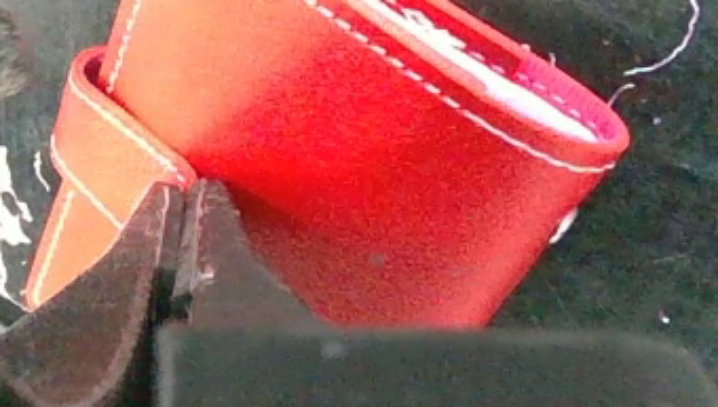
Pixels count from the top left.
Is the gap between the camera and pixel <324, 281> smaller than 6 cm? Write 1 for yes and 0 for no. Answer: 0
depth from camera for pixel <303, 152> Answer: 14.0 cm
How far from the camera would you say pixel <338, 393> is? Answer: 3.4 cm
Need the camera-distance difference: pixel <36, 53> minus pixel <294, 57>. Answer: 4.6 cm
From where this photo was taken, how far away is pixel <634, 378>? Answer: 3.5 cm
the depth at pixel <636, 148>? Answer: 13.4 cm
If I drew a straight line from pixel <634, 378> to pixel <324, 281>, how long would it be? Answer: 11.4 cm
